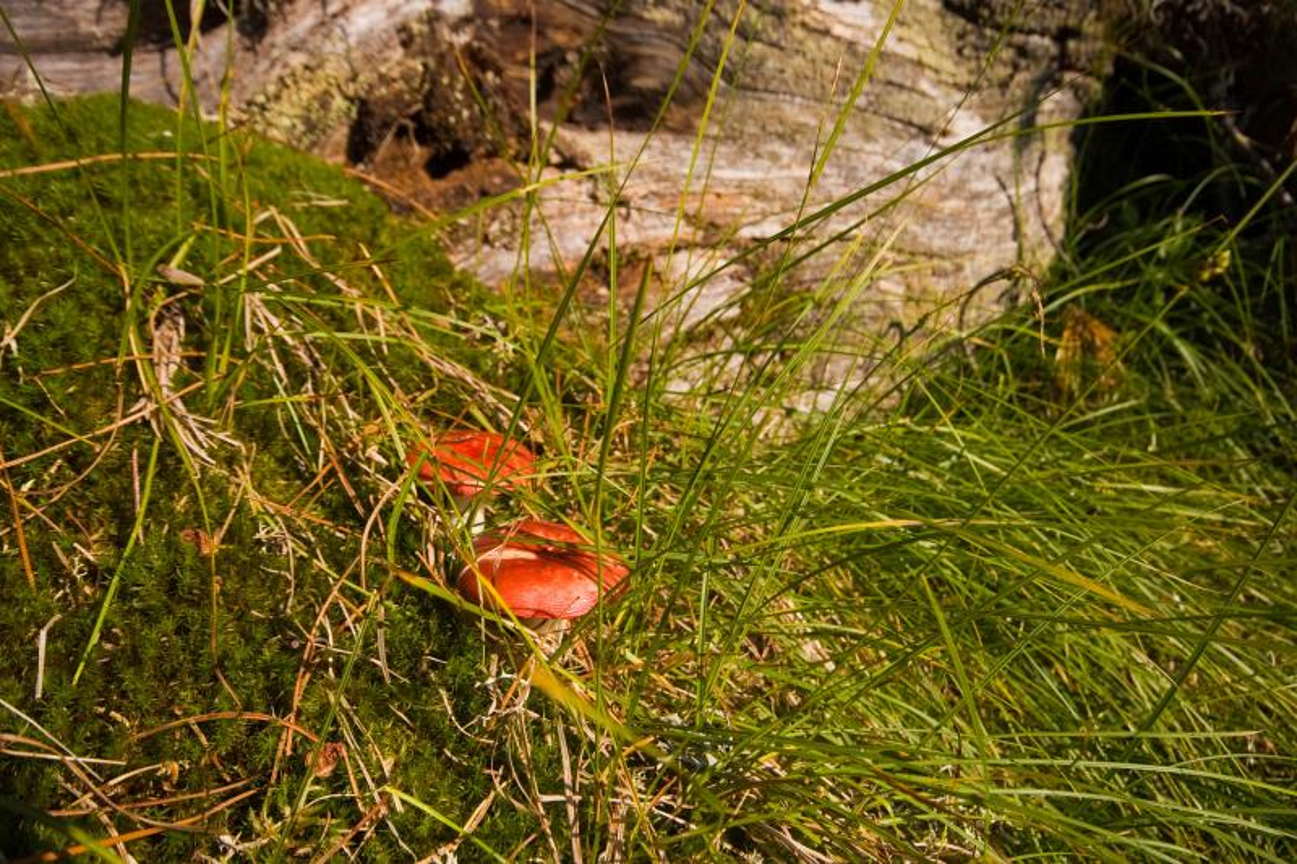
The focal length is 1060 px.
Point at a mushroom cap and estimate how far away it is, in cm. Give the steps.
Position in the image: (540, 571)
Edge pixels: (459, 571), (624, 577)
Size in pixels = √((624 − 459)² + (577 − 571)²) = 165 px
Real size ≈ 6.3 cm
Distance from the camera = focal length × real size ÷ size in pixels = 1060 × 6.3 ÷ 165 = 40.5 cm
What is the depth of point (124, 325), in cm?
44.4
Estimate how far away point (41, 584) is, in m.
0.378
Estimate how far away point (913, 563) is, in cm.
49.8
